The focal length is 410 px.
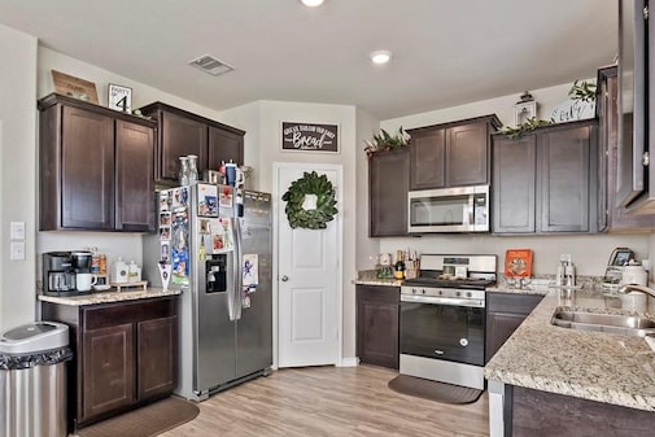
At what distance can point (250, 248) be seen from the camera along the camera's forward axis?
380 cm

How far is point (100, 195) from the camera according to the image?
309 cm

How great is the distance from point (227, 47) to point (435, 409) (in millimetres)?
3242

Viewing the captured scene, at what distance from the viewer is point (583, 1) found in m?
2.64

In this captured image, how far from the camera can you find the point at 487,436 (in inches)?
108

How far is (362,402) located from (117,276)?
2268mm

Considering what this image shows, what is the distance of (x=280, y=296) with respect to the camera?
4178mm

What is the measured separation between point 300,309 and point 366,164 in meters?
1.81

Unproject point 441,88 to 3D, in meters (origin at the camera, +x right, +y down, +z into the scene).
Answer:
(1.09, -1.25, 4.09)

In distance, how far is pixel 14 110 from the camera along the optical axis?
2.83 metres

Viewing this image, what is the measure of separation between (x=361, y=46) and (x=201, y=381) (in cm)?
296

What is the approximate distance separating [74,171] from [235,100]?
1.88 meters

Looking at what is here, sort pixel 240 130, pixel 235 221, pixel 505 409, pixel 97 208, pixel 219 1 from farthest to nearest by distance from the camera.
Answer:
pixel 240 130, pixel 235 221, pixel 97 208, pixel 219 1, pixel 505 409

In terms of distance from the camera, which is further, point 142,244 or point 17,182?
point 142,244

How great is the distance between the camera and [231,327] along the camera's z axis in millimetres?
3572

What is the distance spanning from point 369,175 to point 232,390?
2.71m

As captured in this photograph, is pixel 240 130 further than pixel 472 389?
Yes

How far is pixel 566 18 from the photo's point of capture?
9.29 feet

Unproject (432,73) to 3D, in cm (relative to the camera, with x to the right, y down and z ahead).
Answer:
(91, -127, 371)

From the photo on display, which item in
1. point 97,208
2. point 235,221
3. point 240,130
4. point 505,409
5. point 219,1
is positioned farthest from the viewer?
point 240,130

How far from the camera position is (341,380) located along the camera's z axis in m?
3.81

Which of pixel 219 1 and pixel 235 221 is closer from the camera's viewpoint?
pixel 219 1

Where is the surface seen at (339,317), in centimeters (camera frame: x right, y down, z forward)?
(12, 105, 431)
